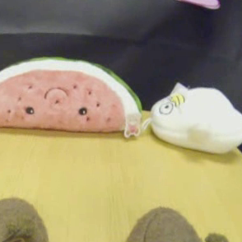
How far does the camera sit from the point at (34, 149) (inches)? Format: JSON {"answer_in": 16.9}
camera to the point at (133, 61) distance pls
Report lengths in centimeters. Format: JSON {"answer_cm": 76.3}
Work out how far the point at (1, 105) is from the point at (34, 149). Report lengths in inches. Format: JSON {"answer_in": 4.3}
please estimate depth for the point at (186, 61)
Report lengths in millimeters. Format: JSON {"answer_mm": 785}
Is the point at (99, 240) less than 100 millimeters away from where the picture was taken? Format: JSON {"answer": false}
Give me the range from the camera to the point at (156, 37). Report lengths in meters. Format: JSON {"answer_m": 0.746}
